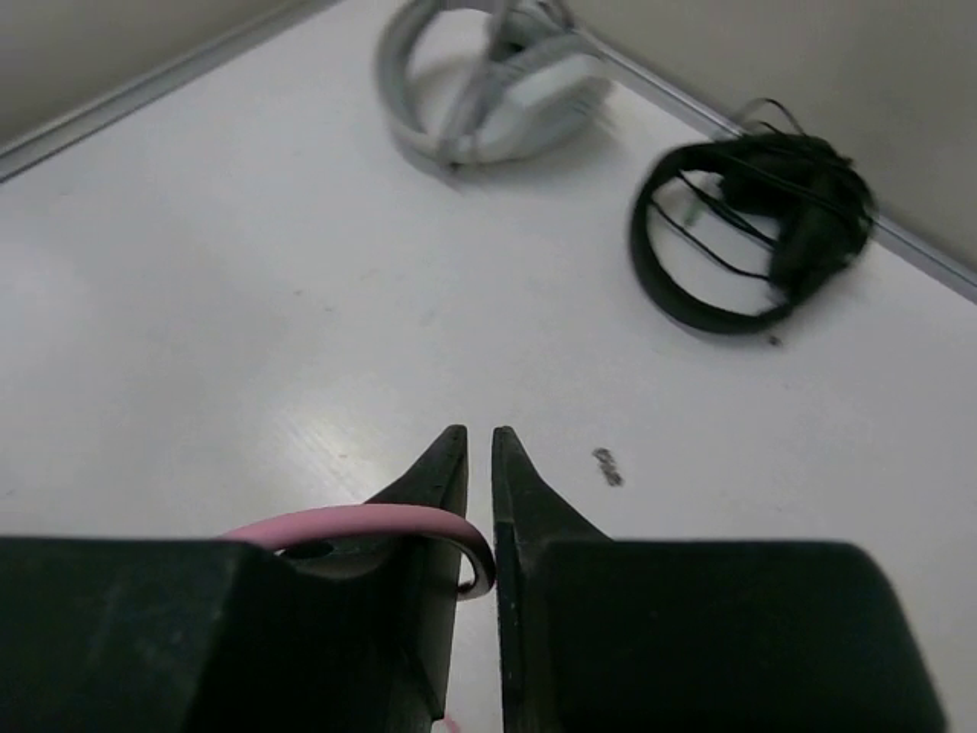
Only counting the approach direction, the headphones @ x=791, y=179 is forward of the fingertip plane by 31 centimeters.
Lining my fingers up with the headphones @ x=791, y=179 takes a sideways move of 22 centimeters right.
